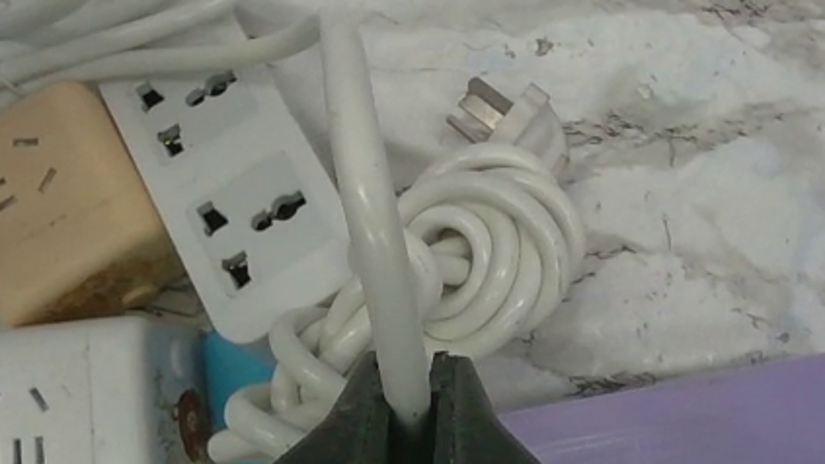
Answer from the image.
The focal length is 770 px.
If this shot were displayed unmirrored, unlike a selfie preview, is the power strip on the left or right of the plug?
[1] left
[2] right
1
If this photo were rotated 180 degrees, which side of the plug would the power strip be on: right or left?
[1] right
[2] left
1
